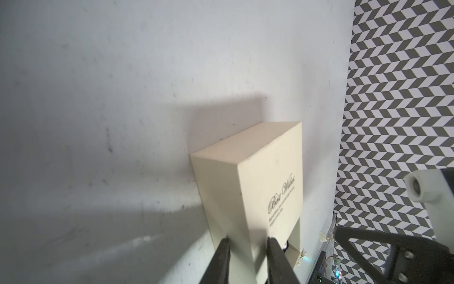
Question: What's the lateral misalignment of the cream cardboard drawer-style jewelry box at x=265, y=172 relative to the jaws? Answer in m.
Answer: right by 0.017

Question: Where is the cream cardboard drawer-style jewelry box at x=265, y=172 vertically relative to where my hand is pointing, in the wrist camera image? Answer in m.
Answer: up by 0.036

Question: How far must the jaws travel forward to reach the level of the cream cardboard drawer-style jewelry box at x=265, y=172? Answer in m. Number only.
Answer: 0.013

